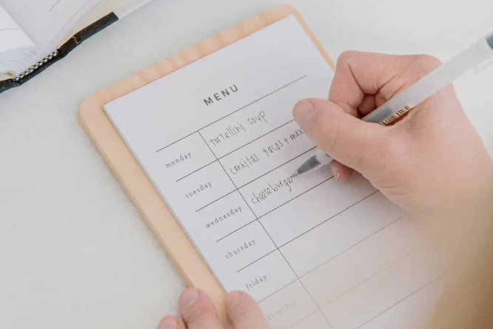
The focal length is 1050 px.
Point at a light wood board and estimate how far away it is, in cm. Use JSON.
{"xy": [136, 171], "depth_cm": 55.5}
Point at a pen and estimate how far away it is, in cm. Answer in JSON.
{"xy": [440, 77], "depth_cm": 50.0}
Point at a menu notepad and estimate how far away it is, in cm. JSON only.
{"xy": [270, 211], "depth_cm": 55.4}
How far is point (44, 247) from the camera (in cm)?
54.3
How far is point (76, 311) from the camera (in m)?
0.532
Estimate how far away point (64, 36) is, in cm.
58.0
